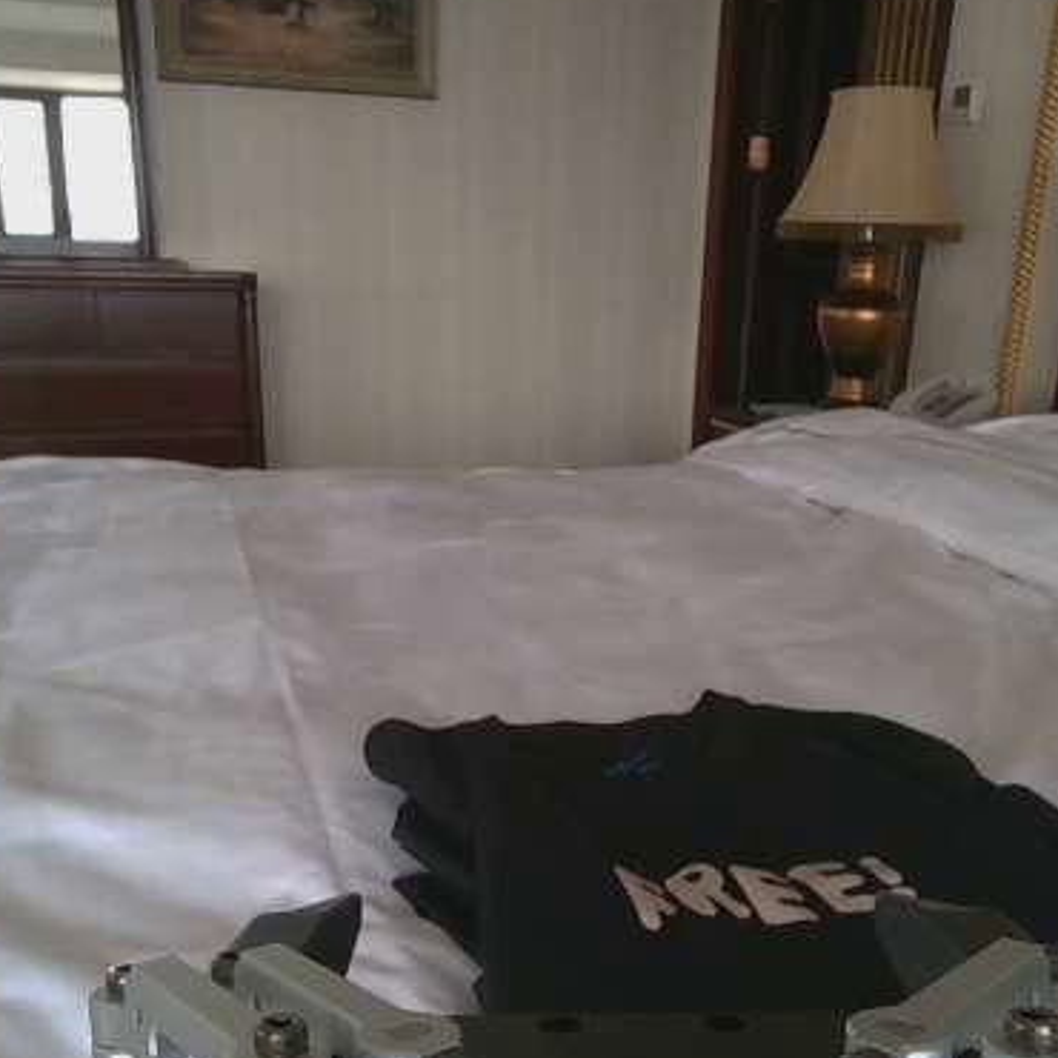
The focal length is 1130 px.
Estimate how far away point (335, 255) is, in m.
3.48
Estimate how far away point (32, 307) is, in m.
2.81
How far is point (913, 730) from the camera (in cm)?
77.9
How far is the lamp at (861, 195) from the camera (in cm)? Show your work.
Physical span ≈ 57.8 cm
Opposite edges: (839, 90), (892, 341)
Span in the image = sqrt((892 - 839)^2 + (341 - 90)^2) = 257 px
Distance from the camera = focal length * physical span / span in the image = 1130 * 57.8 / 257 = 254.1 cm
